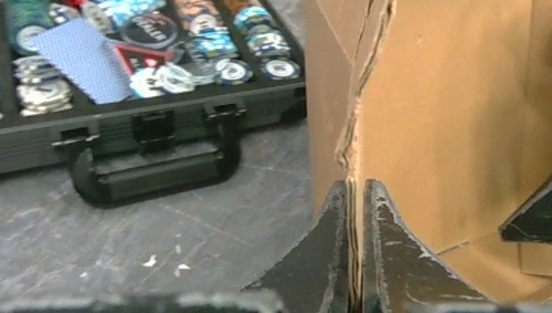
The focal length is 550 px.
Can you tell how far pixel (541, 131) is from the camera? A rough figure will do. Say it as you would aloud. four hundred ten millimetres
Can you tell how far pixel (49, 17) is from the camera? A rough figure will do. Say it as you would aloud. five hundred forty-four millimetres
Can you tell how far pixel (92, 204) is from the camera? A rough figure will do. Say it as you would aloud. four hundred seventy-seven millimetres
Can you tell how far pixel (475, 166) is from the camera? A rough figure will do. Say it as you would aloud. four hundred seven millimetres
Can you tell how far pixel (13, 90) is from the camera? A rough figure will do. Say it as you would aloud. four hundred ninety-nine millimetres
